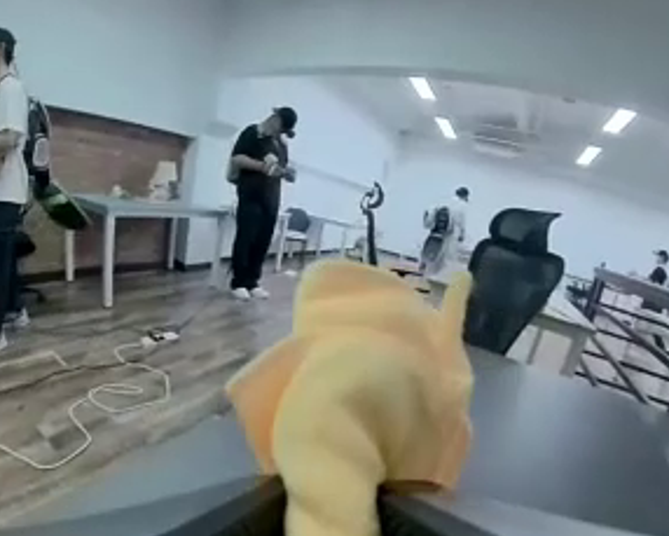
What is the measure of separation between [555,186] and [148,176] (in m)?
5.525

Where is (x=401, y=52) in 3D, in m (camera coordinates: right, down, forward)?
(0.508, -1.667, 2.510)

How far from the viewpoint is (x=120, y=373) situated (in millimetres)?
1621

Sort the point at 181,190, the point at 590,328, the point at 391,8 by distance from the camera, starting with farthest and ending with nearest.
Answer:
the point at 181,190 > the point at 391,8 > the point at 590,328

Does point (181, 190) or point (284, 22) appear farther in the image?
point (181, 190)

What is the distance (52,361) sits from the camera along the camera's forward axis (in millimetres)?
1531

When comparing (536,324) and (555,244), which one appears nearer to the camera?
(536,324)

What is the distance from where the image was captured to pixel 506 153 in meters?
5.241

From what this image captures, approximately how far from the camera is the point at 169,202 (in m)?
2.956

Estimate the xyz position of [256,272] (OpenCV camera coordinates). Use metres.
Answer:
(-0.725, 0.038, 3.219)

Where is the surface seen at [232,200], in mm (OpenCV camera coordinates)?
(-1169, -794, 3979)

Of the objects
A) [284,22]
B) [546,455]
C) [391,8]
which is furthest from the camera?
[284,22]

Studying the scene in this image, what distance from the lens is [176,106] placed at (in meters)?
3.108

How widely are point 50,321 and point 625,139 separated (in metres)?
6.991

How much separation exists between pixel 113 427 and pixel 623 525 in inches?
63.80

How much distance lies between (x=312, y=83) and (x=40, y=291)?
404.0cm

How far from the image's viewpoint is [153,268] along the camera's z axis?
353.5cm

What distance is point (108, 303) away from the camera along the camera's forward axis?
2.363 metres

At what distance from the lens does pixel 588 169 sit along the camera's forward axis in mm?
4656

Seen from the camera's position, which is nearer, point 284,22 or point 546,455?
point 546,455

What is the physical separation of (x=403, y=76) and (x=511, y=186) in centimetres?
351.6

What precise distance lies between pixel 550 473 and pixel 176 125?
3.722 m

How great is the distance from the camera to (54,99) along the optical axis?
217.7 cm
